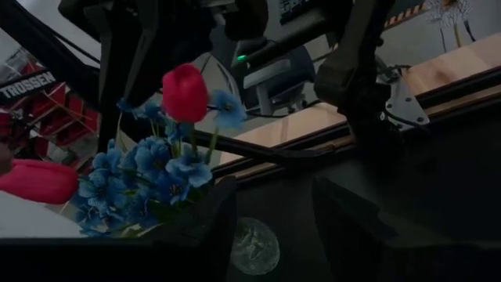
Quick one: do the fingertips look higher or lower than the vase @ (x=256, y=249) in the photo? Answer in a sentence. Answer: In the photo, the fingertips appear higher than the vase @ (x=256, y=249).
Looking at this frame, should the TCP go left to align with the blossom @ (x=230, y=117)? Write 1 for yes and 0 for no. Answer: 1
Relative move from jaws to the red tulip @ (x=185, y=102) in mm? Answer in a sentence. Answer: In gripper coordinates, the offset from the fingertips to the red tulip @ (x=185, y=102) is 59mm left, 18mm up and 85mm forward.
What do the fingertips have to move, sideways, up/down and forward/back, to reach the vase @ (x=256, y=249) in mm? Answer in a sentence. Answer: Your fingertips get to the vase @ (x=256, y=249) if you move the hand 6mm left, 208mm down and 181mm forward.
